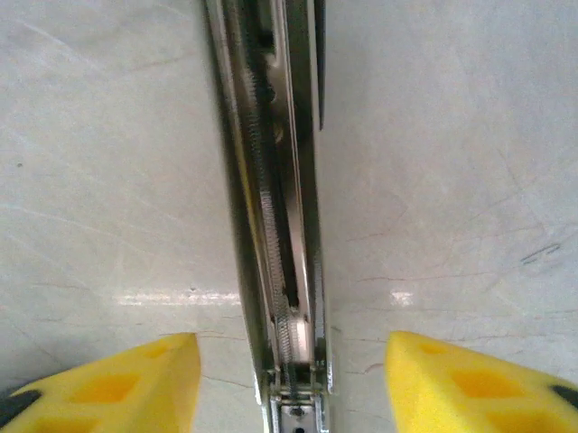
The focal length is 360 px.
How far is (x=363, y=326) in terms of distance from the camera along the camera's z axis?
13.1 cm

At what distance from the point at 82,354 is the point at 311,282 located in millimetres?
109

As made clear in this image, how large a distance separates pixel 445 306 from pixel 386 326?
0.022 metres

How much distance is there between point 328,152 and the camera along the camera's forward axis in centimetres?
10.9

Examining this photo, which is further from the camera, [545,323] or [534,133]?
[545,323]

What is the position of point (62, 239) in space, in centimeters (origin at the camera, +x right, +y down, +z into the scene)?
(-8.1, 0.8, 12.8)

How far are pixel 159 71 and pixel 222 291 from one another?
77 mm

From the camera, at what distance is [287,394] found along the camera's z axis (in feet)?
0.389

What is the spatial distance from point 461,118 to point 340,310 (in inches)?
2.96

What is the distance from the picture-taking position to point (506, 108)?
100 mm

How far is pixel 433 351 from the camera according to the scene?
7.7 centimetres

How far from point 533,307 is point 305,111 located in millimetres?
105

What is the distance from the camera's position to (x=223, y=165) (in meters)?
0.110

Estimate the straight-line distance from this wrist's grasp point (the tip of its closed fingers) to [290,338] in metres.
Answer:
0.019

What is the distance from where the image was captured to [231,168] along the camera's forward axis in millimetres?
101

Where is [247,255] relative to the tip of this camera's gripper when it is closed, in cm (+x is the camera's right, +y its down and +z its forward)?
(-1.2, -2.4, 1.2)

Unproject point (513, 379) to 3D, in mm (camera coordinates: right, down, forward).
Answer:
(43, 30, 65)

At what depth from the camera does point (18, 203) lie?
0.124m

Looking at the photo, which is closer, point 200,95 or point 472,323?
point 200,95

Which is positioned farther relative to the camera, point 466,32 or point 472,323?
point 472,323

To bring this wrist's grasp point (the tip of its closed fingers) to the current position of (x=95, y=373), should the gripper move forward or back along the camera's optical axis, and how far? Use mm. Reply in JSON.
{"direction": "back", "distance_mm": 22}

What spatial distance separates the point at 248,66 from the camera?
0.090 meters

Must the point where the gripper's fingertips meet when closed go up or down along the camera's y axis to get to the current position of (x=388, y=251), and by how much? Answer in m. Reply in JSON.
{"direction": "up", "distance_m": 0.024}

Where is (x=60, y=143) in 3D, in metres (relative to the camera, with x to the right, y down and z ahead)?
(-0.073, -0.024, 0.115)

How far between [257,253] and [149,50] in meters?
0.067
